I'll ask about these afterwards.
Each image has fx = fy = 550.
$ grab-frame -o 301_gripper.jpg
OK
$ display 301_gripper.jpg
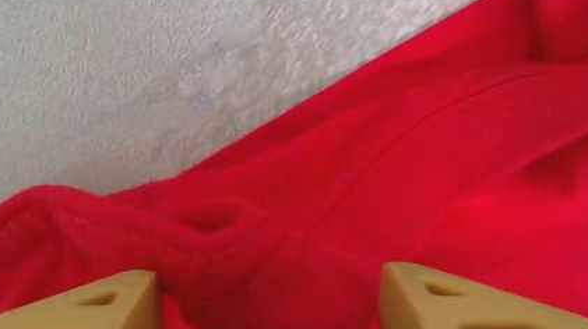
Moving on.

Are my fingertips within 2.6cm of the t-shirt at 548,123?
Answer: No
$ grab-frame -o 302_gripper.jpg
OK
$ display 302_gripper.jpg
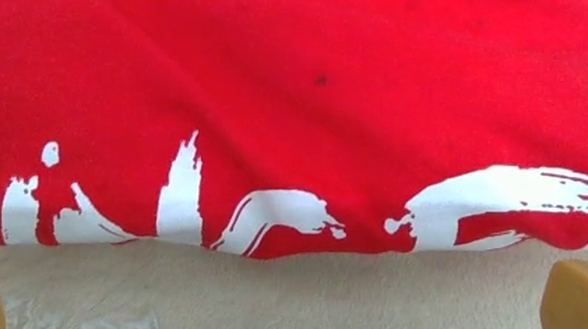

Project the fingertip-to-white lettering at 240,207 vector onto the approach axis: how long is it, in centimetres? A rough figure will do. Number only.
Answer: 4
